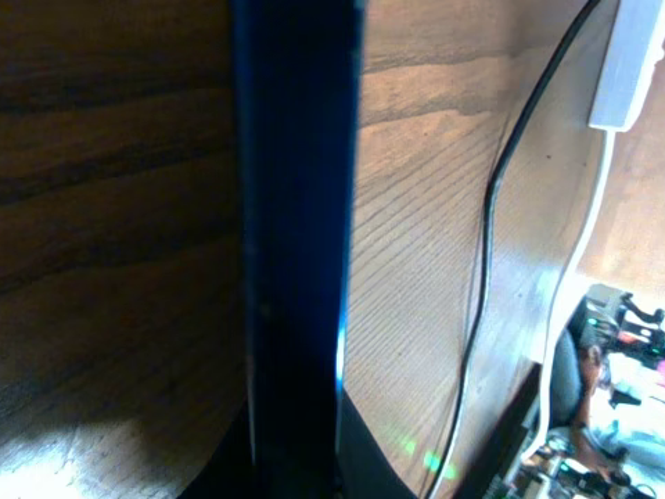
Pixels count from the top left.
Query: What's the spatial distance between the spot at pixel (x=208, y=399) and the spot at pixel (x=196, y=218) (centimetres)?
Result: 4.7 cm
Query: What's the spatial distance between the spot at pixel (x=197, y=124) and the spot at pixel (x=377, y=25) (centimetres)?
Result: 6.0 cm
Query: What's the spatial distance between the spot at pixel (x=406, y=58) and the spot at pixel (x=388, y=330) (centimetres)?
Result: 10.1 cm
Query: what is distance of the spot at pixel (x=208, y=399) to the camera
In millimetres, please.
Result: 107 mm
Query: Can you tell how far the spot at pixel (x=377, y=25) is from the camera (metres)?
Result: 0.115 m
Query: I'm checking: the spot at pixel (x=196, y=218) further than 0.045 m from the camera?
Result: yes
